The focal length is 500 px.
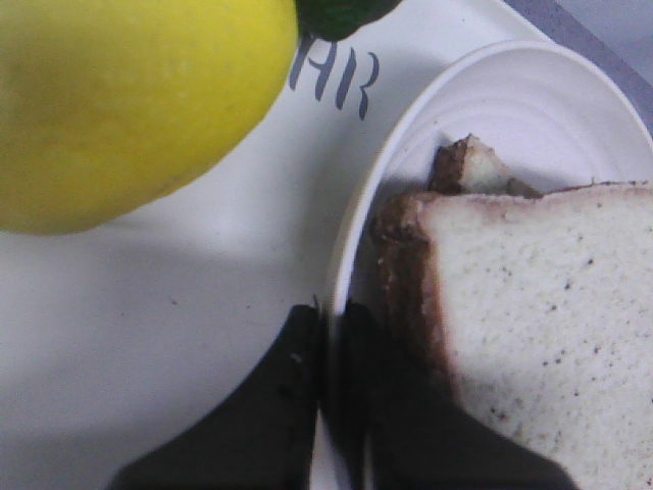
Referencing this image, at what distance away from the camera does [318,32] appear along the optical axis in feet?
0.516

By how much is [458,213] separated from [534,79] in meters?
0.070

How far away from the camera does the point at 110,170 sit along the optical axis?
0.091m

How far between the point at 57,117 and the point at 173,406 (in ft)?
0.283

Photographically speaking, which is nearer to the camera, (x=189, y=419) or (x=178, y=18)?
(x=178, y=18)

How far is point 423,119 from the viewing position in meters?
0.155

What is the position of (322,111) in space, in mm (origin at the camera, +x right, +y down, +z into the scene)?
(-2, -41, 187)

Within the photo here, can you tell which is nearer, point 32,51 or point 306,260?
point 32,51

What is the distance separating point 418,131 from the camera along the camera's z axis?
0.515 ft

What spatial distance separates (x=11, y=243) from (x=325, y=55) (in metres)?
0.125

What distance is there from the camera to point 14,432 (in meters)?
0.113

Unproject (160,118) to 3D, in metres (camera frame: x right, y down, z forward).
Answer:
(-0.030, -0.019, 0.090)

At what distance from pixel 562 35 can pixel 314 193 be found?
0.266 m

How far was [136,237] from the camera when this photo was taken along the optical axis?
13.6 cm

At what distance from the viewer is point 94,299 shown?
128 millimetres

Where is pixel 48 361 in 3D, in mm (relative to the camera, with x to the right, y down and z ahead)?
(-66, 33, 119)

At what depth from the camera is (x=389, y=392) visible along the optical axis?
8.1 centimetres

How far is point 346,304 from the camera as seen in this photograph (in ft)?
0.385

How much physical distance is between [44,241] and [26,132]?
0.160ft

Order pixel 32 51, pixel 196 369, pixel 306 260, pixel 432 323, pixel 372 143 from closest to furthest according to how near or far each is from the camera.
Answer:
1. pixel 32 51
2. pixel 432 323
3. pixel 196 369
4. pixel 306 260
5. pixel 372 143

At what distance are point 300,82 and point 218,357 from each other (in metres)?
0.099

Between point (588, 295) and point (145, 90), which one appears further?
point (588, 295)

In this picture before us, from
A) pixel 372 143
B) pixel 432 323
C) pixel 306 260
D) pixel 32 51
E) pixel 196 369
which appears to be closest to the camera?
pixel 32 51
